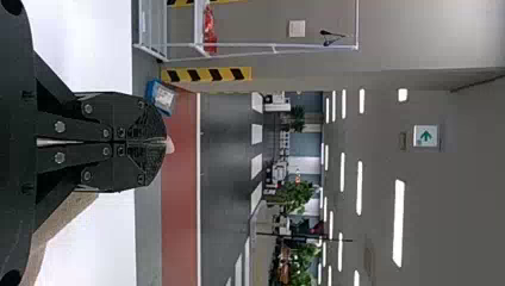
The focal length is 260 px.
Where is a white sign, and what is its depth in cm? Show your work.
Position in the image: (425, 131)
Edges: (425, 125), (425, 145)
Size in pixels = 145 - 125 = 20 px
Physical size ≈ 21.3 cm
Depth = focal length * physical size / size in pixels = 260 * 21.3 / 20 = 276.9 cm
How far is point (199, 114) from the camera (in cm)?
320.2
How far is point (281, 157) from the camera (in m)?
13.63
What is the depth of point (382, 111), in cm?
460.0
